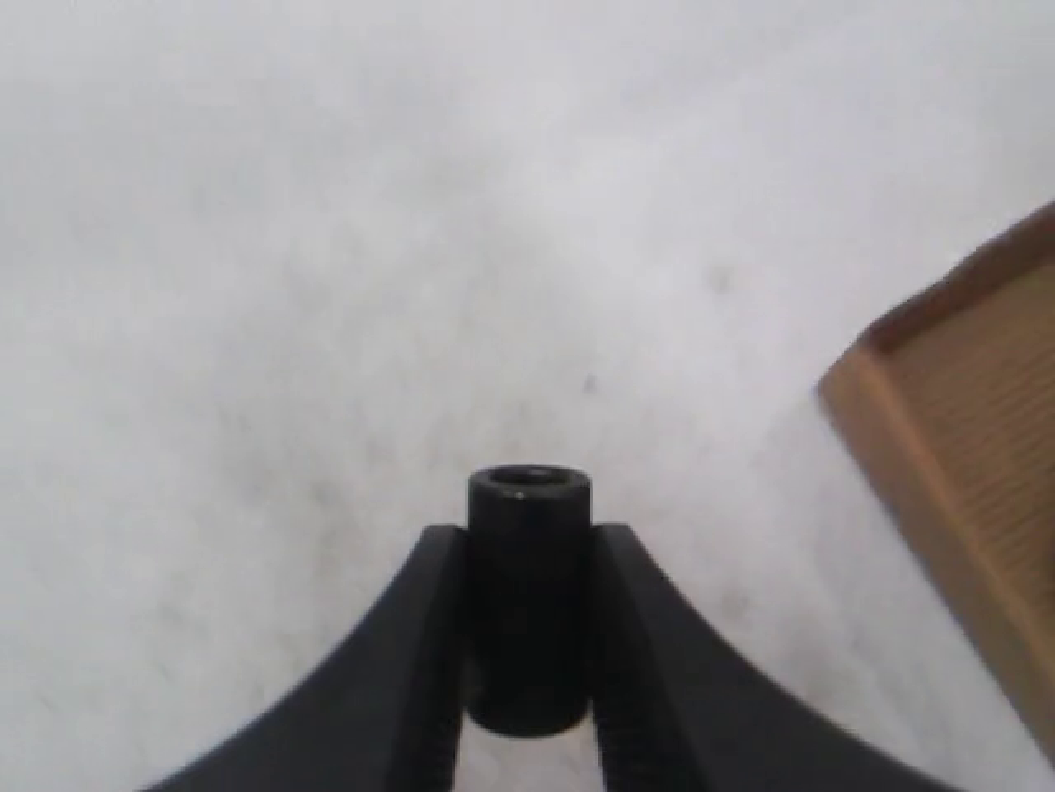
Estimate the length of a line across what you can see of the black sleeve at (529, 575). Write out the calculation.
Actual size ≈ 3.6 cm
Endpoints: (529, 466), (529, 736)
Apparent size = 736 - 466 = 270 px
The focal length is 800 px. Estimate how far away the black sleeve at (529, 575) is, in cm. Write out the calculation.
Depth = focal length · actual size / apparent size = 800 · 3.6 / 270 = 10.7 cm
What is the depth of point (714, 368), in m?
0.269
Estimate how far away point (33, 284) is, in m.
0.282
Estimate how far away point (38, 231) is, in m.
0.285
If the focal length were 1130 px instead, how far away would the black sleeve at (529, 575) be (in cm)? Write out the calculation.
Depth = focal length · actual size / apparent size = 1130 · 3.6 / 270 = 15.1 cm
